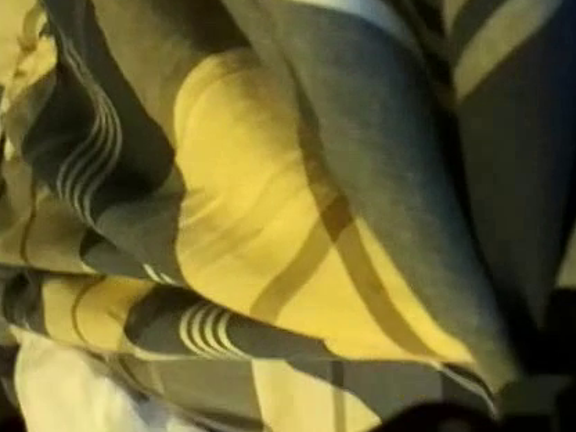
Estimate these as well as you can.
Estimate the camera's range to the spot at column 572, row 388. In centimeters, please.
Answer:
Looks like 12.7 cm.
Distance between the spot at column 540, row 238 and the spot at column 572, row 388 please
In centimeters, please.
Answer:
About 3.2 cm apart.
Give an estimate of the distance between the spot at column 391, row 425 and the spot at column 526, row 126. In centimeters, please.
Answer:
About 5.4 cm.
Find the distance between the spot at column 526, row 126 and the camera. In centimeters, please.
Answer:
The spot at column 526, row 126 sits about 15.0 cm away.
